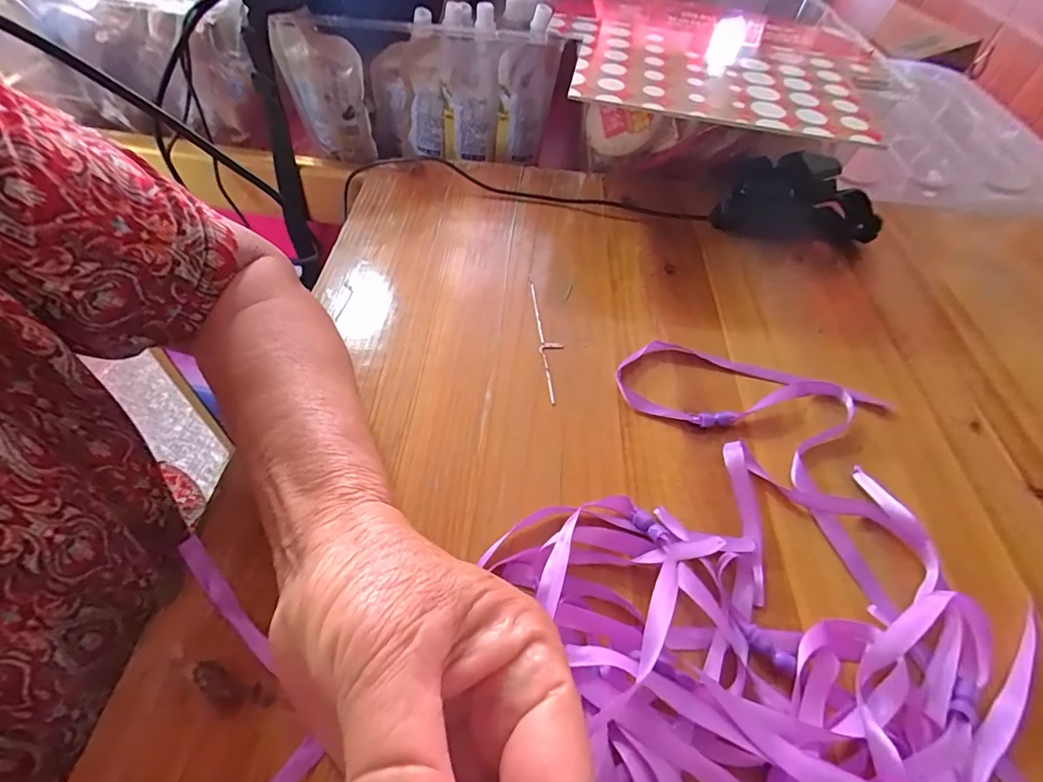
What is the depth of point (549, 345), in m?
0.342
